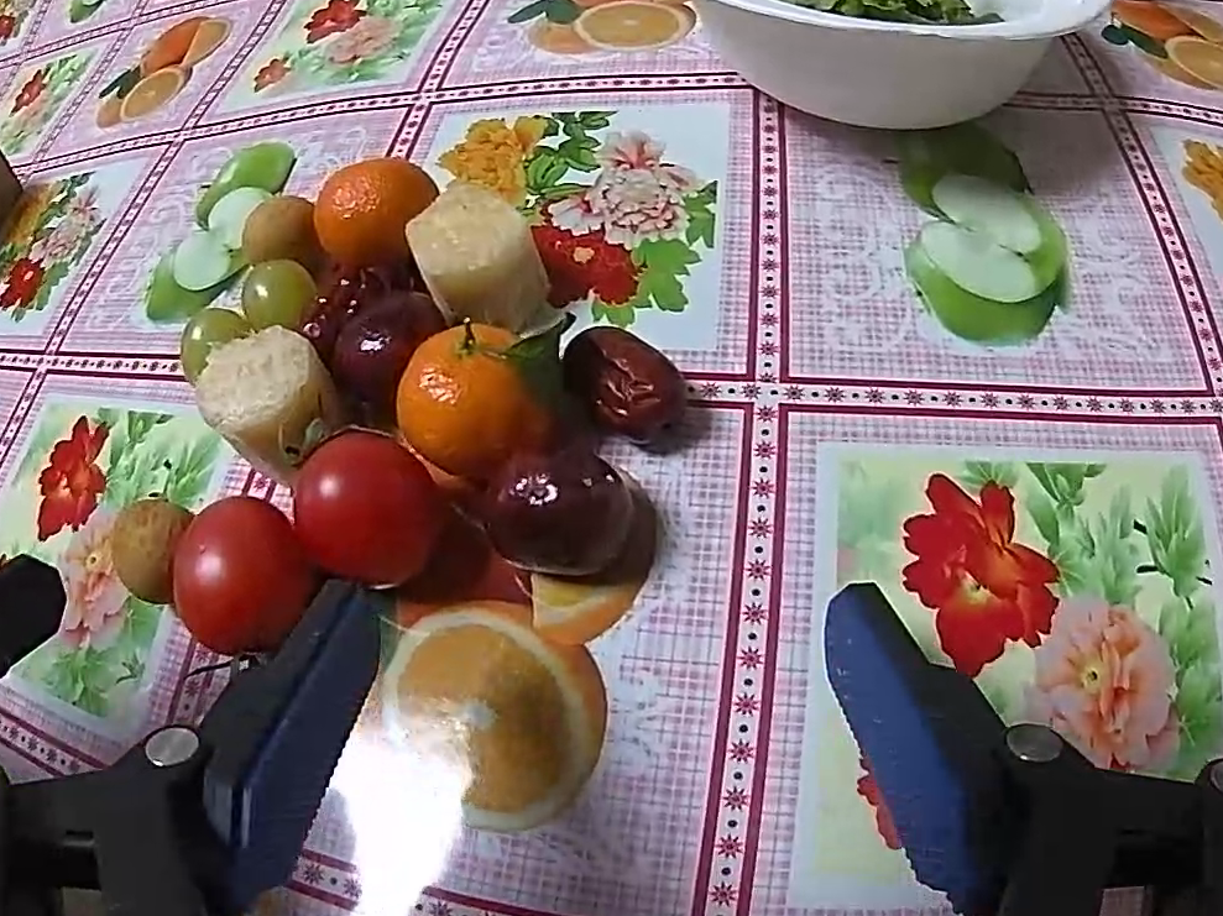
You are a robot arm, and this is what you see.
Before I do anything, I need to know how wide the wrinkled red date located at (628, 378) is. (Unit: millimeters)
About 20 millimeters
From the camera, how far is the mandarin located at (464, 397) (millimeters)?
About 152 millimeters
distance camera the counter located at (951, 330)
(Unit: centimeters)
About 17.6 centimeters
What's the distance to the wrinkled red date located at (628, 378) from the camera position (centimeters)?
About 16.3 centimeters
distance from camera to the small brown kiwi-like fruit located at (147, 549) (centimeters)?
About 15.1 centimeters
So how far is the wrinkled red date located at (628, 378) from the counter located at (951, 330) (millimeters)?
About 84 millimeters
